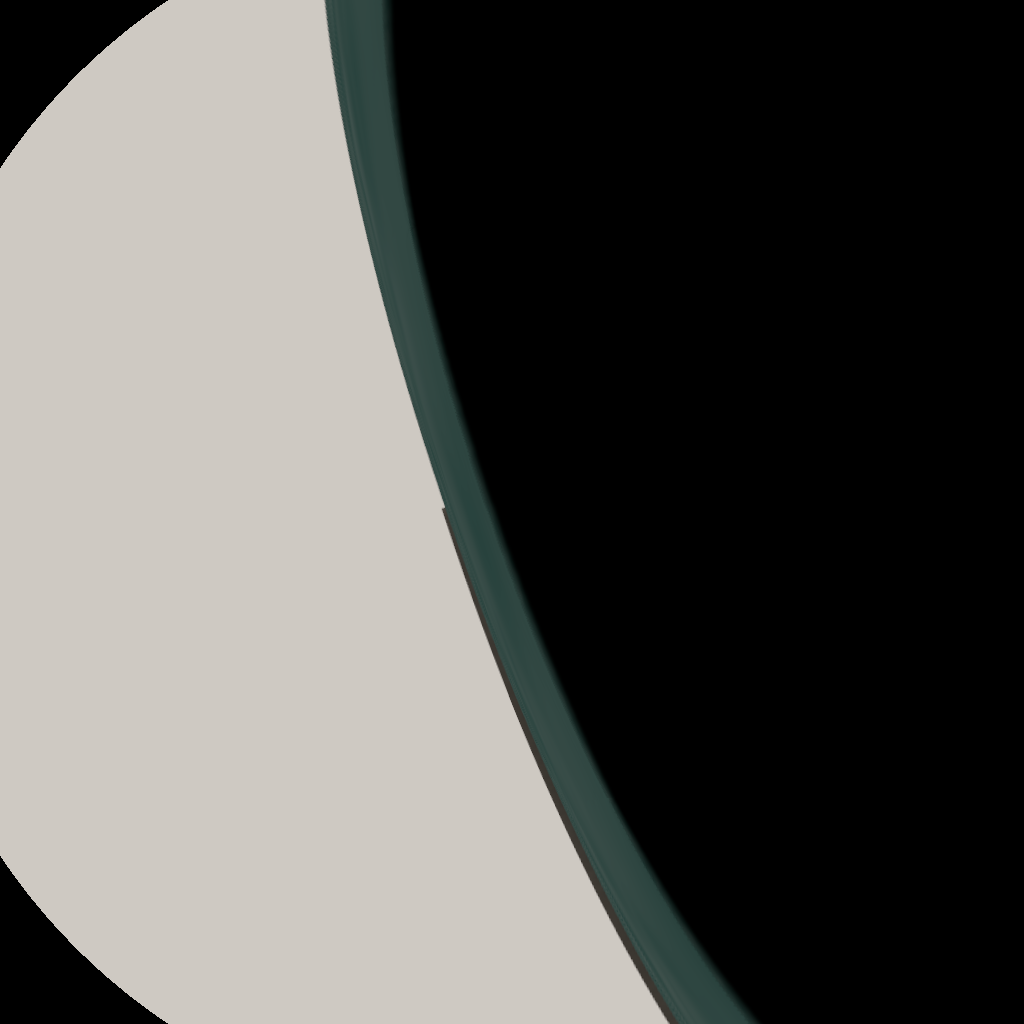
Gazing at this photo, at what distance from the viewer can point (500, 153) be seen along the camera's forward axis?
13.9 cm

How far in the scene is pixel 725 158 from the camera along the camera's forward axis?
4.8 cm

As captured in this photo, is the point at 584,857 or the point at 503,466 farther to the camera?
the point at 584,857

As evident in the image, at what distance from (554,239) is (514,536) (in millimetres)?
434

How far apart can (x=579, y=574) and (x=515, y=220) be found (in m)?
0.25

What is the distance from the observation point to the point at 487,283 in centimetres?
25.3

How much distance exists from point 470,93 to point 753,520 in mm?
287

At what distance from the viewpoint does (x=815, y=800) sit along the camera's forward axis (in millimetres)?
74

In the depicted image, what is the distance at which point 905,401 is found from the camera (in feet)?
0.13

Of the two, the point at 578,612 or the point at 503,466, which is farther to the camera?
the point at 503,466

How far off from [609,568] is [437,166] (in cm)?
39.5

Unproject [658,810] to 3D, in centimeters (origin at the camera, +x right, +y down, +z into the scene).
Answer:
(14.2, 29.0, 26.0)

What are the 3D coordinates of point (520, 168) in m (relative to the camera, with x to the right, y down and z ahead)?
(0.004, -0.174, 0.131)

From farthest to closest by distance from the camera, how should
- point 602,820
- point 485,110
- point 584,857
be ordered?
point 584,857 → point 485,110 → point 602,820

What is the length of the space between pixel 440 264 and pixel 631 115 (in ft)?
1.32

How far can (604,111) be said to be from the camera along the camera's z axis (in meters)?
0.07

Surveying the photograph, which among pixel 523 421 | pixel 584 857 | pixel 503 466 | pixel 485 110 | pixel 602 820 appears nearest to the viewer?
pixel 602 820

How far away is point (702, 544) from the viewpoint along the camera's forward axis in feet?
0.41

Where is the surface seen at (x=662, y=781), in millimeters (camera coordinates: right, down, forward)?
(124, 221, 232)

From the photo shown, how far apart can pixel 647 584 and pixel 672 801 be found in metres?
0.21

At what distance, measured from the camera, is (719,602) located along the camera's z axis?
122 mm

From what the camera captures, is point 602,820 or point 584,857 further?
point 584,857

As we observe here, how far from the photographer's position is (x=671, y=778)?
211 mm
